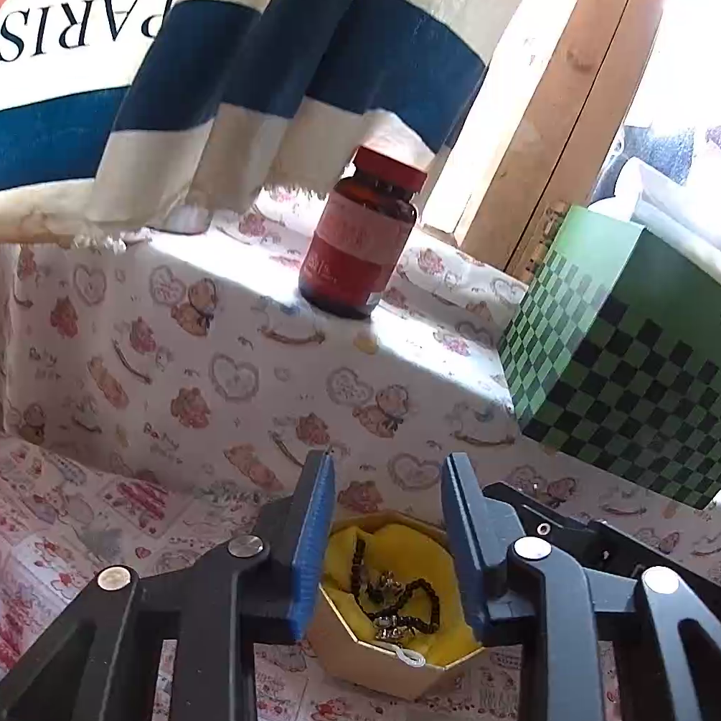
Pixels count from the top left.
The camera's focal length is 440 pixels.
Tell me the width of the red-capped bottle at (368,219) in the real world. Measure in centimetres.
Approx. 5.3 cm.
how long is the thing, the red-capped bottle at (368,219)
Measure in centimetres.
Approx. 10.0 cm.
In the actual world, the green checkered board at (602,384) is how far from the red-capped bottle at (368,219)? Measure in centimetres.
Approx. 16.2 cm.
